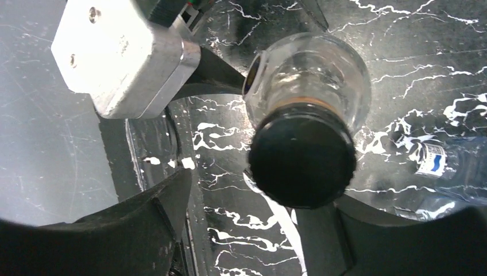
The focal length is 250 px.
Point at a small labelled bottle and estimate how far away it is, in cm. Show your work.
Location: (452, 163)
Edge pixels: (448, 140), (448, 196)
Apparent span = 196 - 140 = 56 px
Real span ≈ 5.6 cm
Depth = focal length × real span / apparent span = 250 × 5.6 / 56 = 25.0 cm
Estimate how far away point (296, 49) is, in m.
0.150
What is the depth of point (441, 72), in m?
0.263
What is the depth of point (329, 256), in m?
0.085
